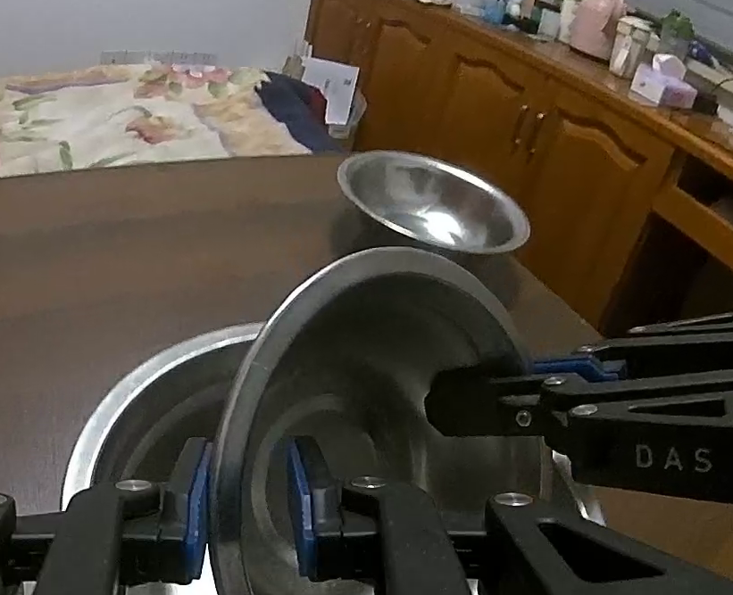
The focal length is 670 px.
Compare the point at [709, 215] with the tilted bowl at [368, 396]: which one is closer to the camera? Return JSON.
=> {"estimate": "tilted bowl at [368, 396]"}
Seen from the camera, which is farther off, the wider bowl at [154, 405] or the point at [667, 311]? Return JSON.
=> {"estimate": "point at [667, 311]"}
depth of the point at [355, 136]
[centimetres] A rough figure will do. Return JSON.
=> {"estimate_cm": 224}
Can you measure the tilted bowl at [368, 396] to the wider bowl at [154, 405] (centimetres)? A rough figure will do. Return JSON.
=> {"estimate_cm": 7}
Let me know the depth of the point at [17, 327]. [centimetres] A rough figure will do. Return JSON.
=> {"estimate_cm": 30}
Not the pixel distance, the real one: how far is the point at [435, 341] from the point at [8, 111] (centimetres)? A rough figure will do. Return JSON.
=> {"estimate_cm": 125}
